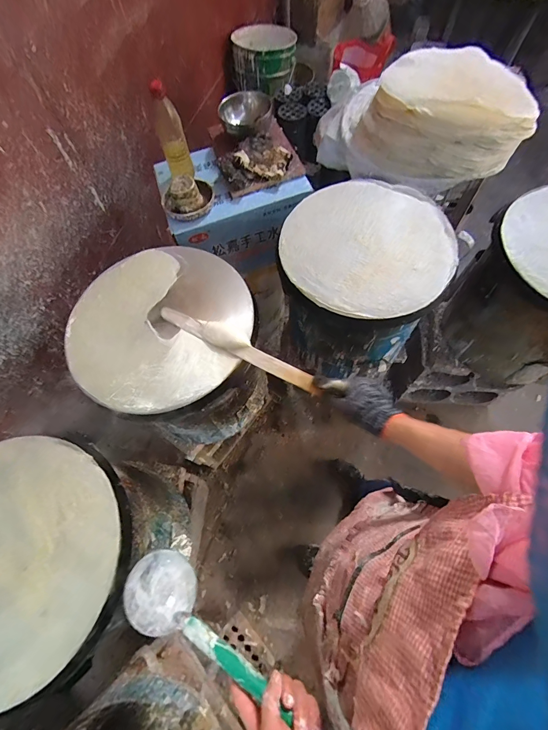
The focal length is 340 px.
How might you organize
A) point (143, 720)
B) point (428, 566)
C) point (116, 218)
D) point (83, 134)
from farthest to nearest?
point (116, 218)
point (83, 134)
point (143, 720)
point (428, 566)

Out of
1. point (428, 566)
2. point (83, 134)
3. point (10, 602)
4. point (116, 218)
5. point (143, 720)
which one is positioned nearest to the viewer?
point (428, 566)

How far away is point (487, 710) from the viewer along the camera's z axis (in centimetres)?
20.0

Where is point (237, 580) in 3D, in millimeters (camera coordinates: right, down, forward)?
(-134, 784, 1248)

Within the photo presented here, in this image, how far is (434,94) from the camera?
0.80 meters

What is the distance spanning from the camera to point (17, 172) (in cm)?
85.9

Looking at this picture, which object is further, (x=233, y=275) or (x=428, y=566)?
(x=233, y=275)

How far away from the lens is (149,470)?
978mm

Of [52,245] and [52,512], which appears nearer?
[52,512]

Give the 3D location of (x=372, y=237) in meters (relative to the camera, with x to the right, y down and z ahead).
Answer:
(0.221, -0.285, 0.764)

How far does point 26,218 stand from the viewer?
35.59 inches

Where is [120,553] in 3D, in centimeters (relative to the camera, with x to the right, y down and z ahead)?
(-24.4, 30.1, 54.7)

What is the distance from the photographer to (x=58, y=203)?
3.246 ft

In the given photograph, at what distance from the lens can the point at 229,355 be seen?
2.176 feet

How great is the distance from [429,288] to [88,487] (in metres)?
0.75

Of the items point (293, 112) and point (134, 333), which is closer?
point (134, 333)

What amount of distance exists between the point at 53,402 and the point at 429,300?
3.853 feet

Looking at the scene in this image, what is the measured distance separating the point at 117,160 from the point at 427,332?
4.041ft

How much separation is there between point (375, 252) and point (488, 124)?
0.40m

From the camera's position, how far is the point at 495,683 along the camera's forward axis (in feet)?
0.67

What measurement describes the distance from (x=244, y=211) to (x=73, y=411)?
0.90 meters

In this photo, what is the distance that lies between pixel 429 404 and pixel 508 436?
1.27 meters

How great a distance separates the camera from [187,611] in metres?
0.46
